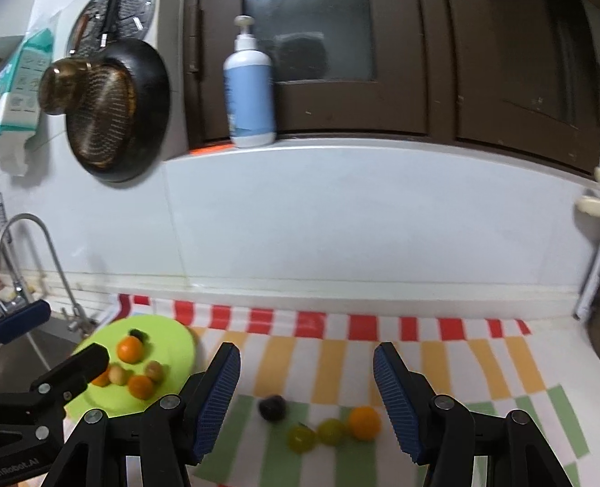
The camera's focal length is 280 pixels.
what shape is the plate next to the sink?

round and flat

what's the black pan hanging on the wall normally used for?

it's normally used for frying or cooking food on a stove.

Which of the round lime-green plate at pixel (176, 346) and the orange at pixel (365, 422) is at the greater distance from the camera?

The round lime-green plate.

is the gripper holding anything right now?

no, its jaws are open and nothing is held between them.

